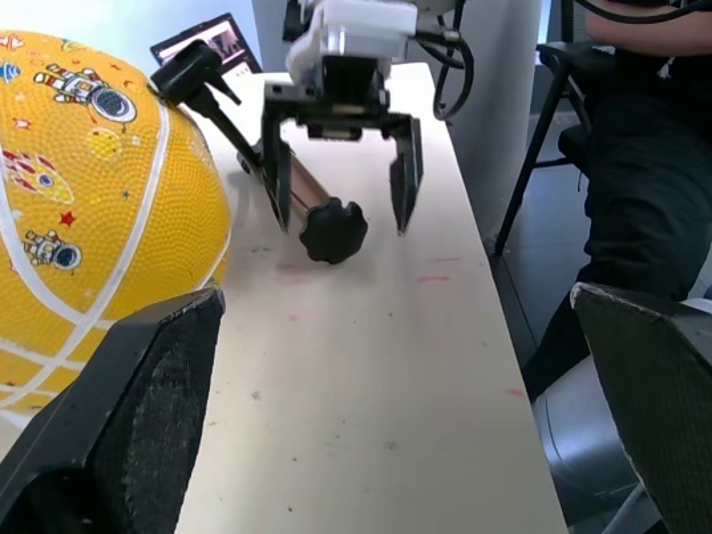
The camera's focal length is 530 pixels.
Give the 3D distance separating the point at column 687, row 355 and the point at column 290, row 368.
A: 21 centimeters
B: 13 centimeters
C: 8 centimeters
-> A
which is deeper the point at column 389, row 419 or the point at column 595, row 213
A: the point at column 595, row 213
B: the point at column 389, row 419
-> A
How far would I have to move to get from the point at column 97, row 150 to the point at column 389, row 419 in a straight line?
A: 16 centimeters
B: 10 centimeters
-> A
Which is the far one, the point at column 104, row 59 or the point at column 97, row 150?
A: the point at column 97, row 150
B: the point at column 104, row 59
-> B
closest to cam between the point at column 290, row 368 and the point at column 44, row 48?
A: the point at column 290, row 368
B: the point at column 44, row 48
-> B
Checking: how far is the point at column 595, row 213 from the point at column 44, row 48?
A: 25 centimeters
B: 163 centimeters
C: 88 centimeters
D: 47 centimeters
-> C
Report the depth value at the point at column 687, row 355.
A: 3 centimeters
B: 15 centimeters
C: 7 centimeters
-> C
